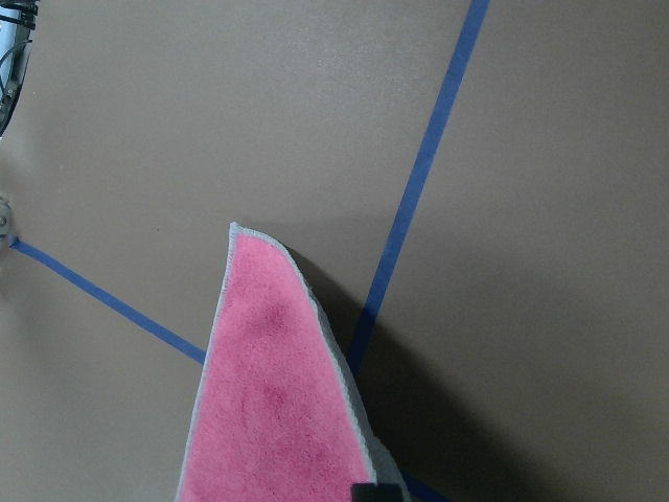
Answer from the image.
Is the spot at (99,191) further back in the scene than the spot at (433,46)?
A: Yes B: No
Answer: A: Yes
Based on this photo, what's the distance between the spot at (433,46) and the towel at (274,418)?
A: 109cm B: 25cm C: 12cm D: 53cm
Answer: B: 25cm
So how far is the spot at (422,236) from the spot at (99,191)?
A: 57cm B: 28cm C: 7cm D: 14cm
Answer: B: 28cm
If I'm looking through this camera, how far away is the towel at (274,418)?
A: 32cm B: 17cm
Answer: A: 32cm
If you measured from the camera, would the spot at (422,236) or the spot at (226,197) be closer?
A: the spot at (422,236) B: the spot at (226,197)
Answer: A: the spot at (422,236)
